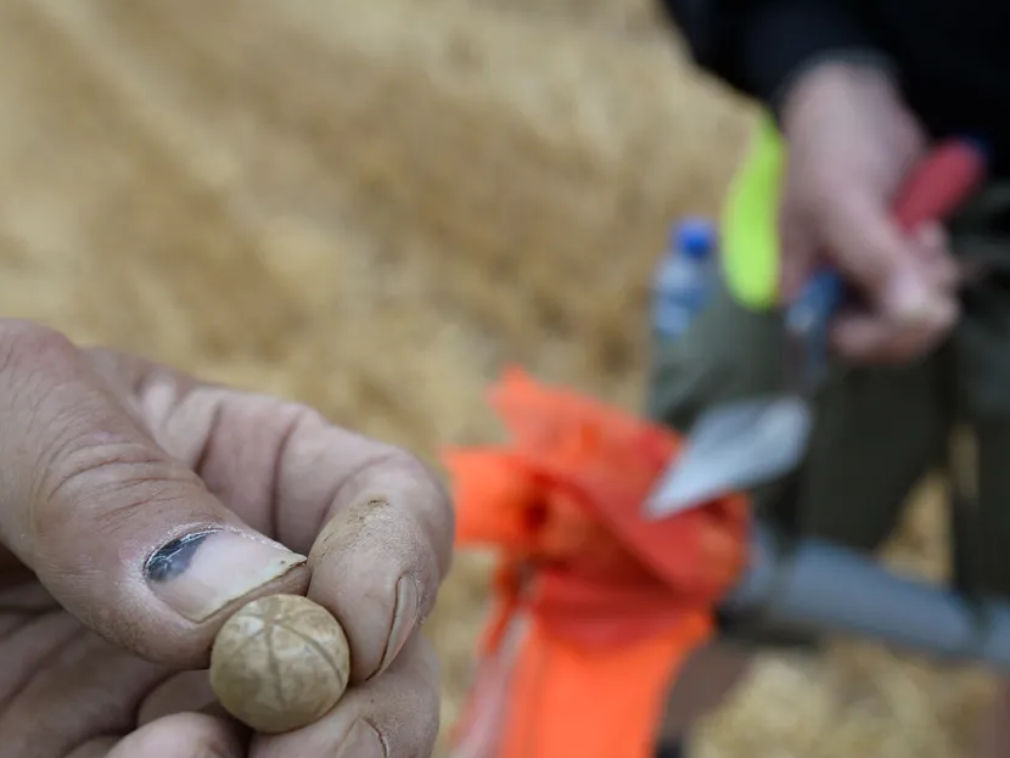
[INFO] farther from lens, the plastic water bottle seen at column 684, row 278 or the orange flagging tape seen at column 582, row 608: plastic water bottle
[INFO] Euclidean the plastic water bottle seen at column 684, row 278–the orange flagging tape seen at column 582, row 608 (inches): 14.8
